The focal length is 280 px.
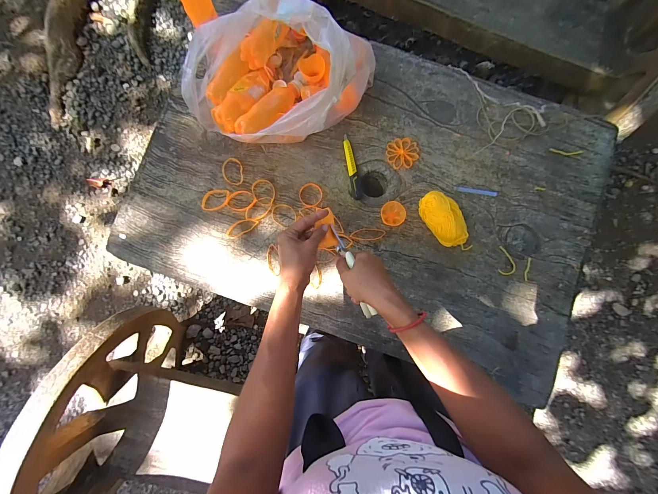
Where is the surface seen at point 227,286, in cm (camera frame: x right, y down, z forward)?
(-20.1, 7.9, 55.2)

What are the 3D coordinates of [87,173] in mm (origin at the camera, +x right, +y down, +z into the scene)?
(-1154, -349, 1334)

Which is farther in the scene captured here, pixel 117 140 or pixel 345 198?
pixel 117 140

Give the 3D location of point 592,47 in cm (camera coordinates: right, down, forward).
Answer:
(80.5, -60.8, 85.3)

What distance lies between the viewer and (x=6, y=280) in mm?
1309

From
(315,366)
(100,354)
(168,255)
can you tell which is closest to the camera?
(168,255)

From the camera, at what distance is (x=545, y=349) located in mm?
551

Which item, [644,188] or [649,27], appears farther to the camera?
[644,188]

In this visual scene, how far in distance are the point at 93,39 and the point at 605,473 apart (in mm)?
3084

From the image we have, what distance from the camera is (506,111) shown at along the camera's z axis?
58.3 centimetres

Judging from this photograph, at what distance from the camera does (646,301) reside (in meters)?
1.28

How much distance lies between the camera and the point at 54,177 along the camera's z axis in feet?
4.37

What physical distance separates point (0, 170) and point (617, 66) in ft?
8.29

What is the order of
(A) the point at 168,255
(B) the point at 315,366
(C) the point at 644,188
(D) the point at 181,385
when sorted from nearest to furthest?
(A) the point at 168,255, (B) the point at 315,366, (D) the point at 181,385, (C) the point at 644,188

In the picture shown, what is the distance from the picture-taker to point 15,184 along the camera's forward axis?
1.31 m

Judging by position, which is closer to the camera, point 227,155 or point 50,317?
point 227,155

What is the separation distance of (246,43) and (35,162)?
148.9 cm

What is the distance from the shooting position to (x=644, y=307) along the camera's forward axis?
4.228 feet

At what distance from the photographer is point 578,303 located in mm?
1293

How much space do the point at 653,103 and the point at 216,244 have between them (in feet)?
3.79

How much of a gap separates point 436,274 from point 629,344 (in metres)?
1.41

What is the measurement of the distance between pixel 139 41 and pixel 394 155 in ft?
4.83

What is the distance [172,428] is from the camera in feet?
2.87
